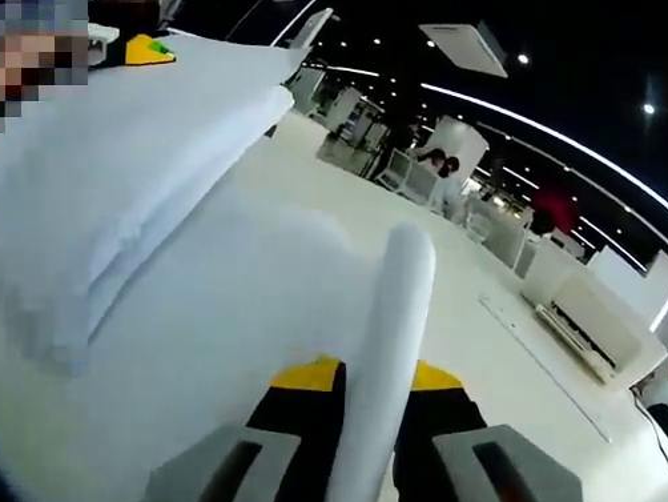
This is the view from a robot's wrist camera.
Measured from the camera, point (206, 280) is 14 cm away.
Looking through the camera, point (180, 216) is about 13 cm away.
Looking through the camera, point (192, 159) is about 13 cm away.
The distance from point (590, 171) to point (566, 421) is 537 cm.
